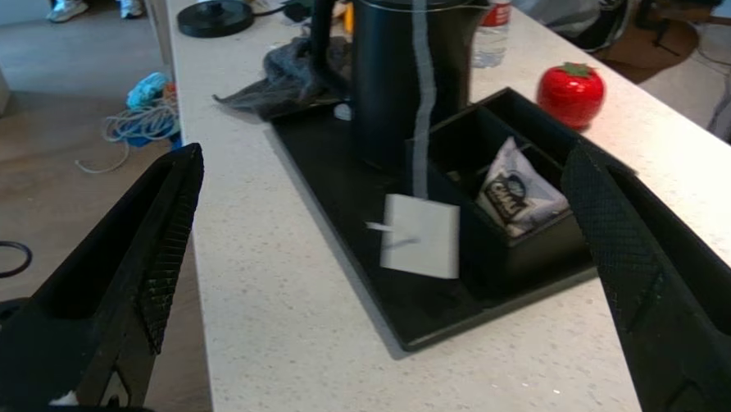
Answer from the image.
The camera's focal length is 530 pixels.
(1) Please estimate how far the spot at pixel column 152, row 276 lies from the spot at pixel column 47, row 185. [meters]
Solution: Just about 2.241 meters.
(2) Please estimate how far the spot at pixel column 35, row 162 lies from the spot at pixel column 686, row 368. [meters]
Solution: Just about 2.477 meters.
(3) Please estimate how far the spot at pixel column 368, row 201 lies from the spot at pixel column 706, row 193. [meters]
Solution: Just about 0.342 meters.
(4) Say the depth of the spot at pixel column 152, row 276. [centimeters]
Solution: Maybe 9.2 centimeters.
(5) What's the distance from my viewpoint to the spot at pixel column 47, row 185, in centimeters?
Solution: Its depth is about 198.6 centimeters.
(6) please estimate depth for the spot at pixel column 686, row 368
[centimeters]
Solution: About 8.4 centimeters from the camera.
